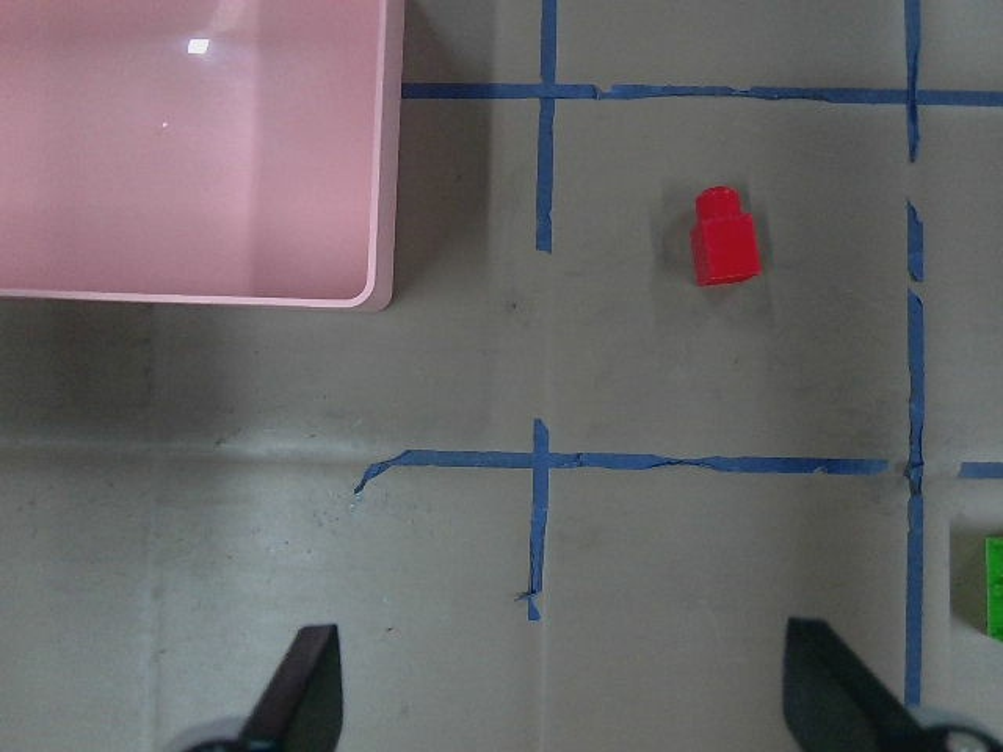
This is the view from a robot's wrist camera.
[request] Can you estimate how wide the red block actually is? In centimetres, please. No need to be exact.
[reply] 4
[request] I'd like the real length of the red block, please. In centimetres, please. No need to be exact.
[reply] 6
